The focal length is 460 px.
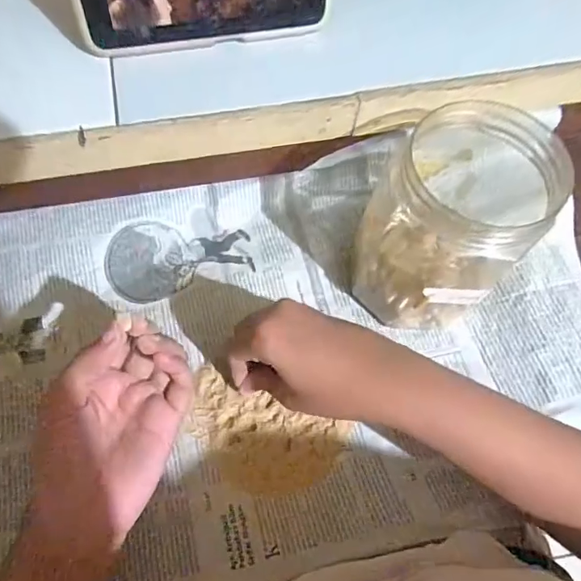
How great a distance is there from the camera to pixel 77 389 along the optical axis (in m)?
0.23

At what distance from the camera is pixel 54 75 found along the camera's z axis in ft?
1.29

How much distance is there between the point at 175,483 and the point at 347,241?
24.1 cm

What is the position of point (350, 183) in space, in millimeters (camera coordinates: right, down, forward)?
(48, -89, 420)

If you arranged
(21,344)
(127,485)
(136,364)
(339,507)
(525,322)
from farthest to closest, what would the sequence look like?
(525,322), (21,344), (339,507), (136,364), (127,485)

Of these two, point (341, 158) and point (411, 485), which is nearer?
point (411, 485)

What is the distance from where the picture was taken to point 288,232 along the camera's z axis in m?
0.41

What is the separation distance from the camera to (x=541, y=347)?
0.37 meters

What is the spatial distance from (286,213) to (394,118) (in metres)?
0.12

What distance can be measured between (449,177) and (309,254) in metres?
0.12

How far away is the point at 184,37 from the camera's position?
0.34 m

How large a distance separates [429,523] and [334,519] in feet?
0.20

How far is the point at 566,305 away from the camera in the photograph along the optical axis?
38.4 centimetres

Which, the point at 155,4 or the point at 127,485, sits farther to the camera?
the point at 155,4

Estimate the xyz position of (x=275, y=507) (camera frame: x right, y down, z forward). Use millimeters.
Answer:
(-11, 151, 303)

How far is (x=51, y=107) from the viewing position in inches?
15.65

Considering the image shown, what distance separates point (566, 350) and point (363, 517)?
20.0 cm

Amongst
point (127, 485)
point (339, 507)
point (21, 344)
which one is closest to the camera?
point (127, 485)

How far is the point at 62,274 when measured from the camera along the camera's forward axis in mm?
363

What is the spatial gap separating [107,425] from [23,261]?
0.18 metres

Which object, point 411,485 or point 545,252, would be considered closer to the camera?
point 411,485

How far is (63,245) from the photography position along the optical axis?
1.213ft

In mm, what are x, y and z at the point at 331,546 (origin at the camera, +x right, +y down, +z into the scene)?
(26, 167, 284)
